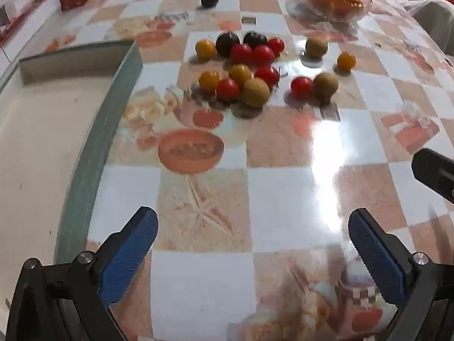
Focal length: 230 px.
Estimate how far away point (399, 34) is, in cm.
34.7
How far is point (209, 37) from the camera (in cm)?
25.9
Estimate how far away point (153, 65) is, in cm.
22.5
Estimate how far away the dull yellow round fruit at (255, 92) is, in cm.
19.9
